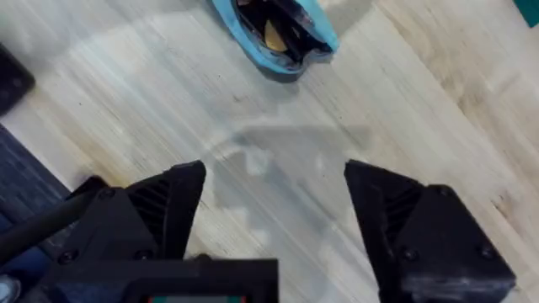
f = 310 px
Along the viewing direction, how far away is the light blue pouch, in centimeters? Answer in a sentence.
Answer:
From where the picture was taken, the light blue pouch is about 35.8 centimeters away.
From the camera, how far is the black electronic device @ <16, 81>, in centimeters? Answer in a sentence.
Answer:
In this image, the depth of the black electronic device @ <16, 81> is roughly 36.7 centimeters.
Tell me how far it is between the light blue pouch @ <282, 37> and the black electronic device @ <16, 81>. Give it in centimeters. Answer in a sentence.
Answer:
Going straight from the light blue pouch @ <282, 37> to the black electronic device @ <16, 81> covers 32.2 centimeters.
